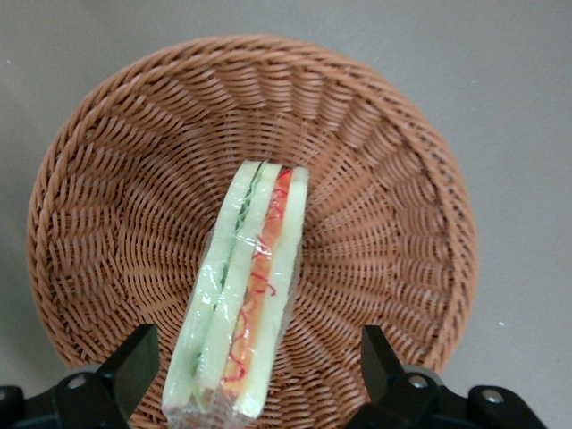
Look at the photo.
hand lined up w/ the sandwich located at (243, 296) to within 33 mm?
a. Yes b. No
a
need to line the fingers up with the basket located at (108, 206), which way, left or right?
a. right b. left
b
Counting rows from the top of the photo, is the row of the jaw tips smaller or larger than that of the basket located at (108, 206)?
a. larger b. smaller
a
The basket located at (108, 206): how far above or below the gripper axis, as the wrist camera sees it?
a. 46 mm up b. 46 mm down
a
